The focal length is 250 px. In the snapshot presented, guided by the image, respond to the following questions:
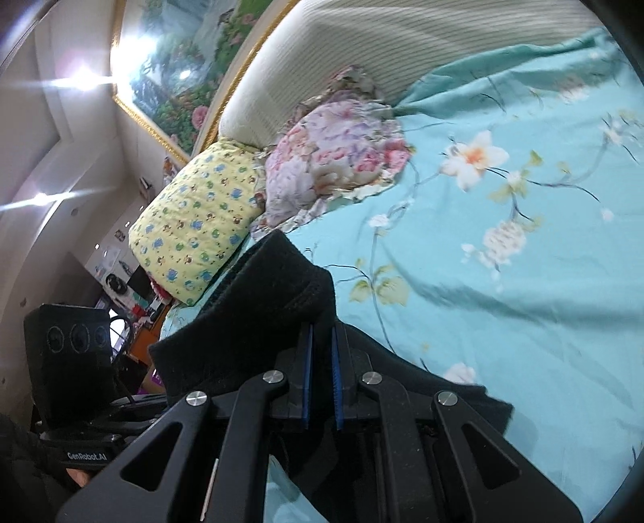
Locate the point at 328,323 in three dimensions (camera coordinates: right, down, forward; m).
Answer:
(0.004, 0.029, 0.123)

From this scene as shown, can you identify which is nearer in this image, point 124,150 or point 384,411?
point 384,411

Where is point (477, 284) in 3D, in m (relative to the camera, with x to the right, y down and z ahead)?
(0.123, 0.015, 0.164)

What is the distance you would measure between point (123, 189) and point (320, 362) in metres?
3.300

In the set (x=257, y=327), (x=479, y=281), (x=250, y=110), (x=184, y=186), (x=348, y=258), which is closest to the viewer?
(x=257, y=327)

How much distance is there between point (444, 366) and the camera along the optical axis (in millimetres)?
152

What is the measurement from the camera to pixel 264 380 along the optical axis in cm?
8.0

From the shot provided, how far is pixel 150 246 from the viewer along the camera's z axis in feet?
2.063

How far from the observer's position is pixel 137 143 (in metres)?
1.535

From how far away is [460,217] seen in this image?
23.4 cm

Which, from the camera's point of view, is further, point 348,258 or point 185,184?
point 185,184

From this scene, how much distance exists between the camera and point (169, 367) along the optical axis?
99 mm

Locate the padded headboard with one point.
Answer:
(403, 44)

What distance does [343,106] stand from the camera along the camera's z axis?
1.406 ft

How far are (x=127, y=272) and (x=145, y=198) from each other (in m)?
0.910

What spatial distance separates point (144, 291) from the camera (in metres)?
2.377

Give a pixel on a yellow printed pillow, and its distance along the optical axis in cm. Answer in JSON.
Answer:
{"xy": [197, 217], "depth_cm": 67.1}

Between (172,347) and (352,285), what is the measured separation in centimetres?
22.8

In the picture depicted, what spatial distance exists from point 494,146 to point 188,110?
1361mm
